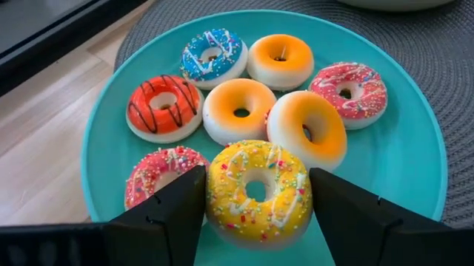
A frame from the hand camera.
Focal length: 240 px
- Suppose a sound pulse were emitted from the camera. Which would it hit later, the pink sprinkled donut near [346, 82] or the tiny yellow sprinkled donut near [264, 224]?
[A] the tiny yellow sprinkled donut
[B] the pink sprinkled donut
- [B]
- Which of the tiny yellow sprinkled donut near [264, 224] or the pink sprinkled donut near [346, 82] would a right-to-left scan of the image pass over second?
[A] the pink sprinkled donut
[B] the tiny yellow sprinkled donut
- [B]
- If a grayscale depth render shows close things white and distant things black, which would be whiter, the pink sprinkled donut near [346, 82] or the tiny yellow sprinkled donut near [264, 224]?
[A] the tiny yellow sprinkled donut
[B] the pink sprinkled donut
- [A]
- Sliding a ruler held flat across the picture from its bottom edge upward, which of the pink sprinkled donut near [346, 82] or the tiny yellow sprinkled donut near [264, 224] does the ruler reach first?
[A] the pink sprinkled donut
[B] the tiny yellow sprinkled donut
- [B]
- If the image were wrongly displayed as its mirror image, which way would one look from the pink sprinkled donut near [346, 82] to find the tiny yellow sprinkled donut near [264, 224], right or left?
[A] left
[B] right
- [B]
